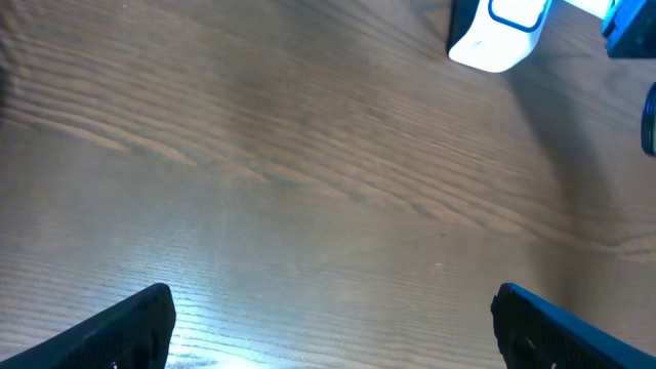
From where the picture was taken, the surface at (243,181) is about 34.2 cm away.
Weighing the scanner located at (497,32) against the surface at (149,315) for camera distance, the nearer is the surface at (149,315).
The z-distance from the camera to the surface at (190,210) is 32.6 cm.
